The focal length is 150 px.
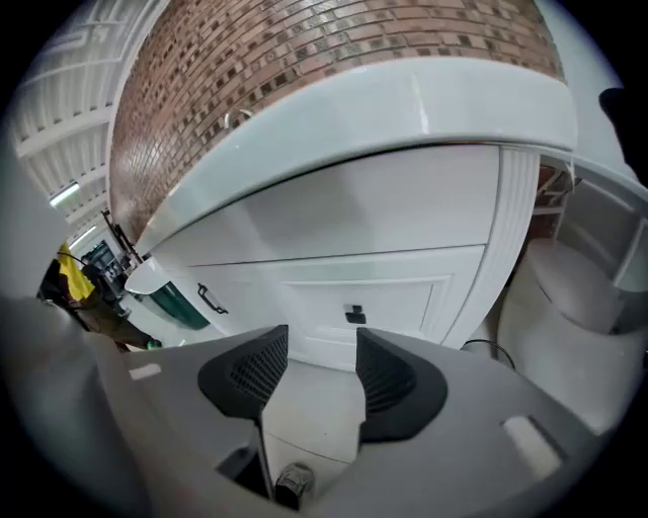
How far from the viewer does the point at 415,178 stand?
11.0cm

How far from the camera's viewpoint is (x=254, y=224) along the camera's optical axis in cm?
18.9

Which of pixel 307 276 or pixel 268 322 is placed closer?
pixel 307 276

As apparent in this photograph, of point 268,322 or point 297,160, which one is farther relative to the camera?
point 268,322

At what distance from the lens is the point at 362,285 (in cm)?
20.8

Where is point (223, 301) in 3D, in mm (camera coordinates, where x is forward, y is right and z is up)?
(409, -304, -147)

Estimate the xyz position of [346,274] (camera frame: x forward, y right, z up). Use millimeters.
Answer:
(203, 33, -28)

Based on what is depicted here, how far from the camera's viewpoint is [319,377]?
61.1cm

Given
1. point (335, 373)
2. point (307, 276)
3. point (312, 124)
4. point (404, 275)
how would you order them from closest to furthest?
1. point (312, 124)
2. point (404, 275)
3. point (307, 276)
4. point (335, 373)

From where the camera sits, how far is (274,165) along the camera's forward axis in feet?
0.39

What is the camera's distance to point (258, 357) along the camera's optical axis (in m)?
0.06

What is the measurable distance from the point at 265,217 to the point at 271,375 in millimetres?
161

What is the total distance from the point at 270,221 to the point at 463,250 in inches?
8.90

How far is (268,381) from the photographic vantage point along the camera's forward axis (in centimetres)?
6.8

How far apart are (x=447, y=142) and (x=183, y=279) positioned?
0.72 meters

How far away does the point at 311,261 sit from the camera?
20.4cm

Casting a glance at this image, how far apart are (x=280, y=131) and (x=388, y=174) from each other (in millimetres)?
94
